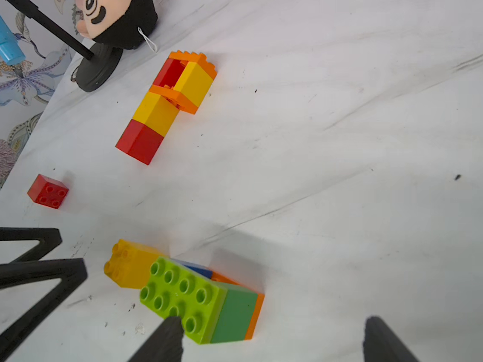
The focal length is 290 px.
By the rule that equal-sized things look smaller with distance, which of two equal-sized objects at these positions would seem smallest, the green brick located at (177, 293) or the yellow brick located at (157, 112)? Answer: The yellow brick.
For the yellow brick located at (157, 112) to stay on its side of the gripper but get farther away, must it move right or left in the camera's view? Answer: Left.
Want the yellow brick located at (157, 112) farther from the image centre? Push it from which side, right or left? Answer: Right.
